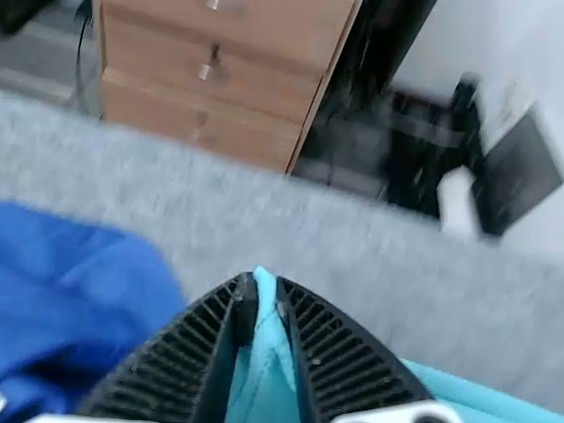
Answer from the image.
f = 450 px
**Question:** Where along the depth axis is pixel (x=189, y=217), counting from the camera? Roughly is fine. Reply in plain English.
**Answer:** The depth of pixel (x=189, y=217) is 0.28 meters.

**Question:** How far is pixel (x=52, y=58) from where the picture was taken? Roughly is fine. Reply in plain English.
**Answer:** The distance between the lens and pixel (x=52, y=58) is 1.22 meters.

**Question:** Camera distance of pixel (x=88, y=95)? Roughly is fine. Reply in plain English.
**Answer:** The distance from the camera to pixel (x=88, y=95) is 1.16 meters.

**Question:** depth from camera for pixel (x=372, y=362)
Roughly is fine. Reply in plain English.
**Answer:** The depth at pixel (x=372, y=362) is 0.09 meters.

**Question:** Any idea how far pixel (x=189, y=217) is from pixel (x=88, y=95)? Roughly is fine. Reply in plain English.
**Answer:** A string stretched from pixel (x=189, y=217) to pixel (x=88, y=95) would measure 1.02 meters.

